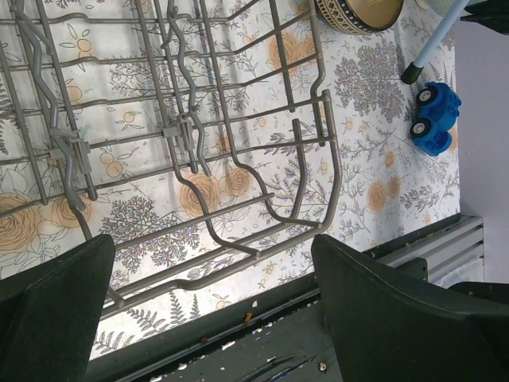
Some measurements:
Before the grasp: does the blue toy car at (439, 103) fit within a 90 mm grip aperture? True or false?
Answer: True.
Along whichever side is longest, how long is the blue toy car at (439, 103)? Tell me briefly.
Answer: Somewhere around 99 mm.
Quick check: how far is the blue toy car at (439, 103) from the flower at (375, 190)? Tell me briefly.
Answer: 156 mm or so.
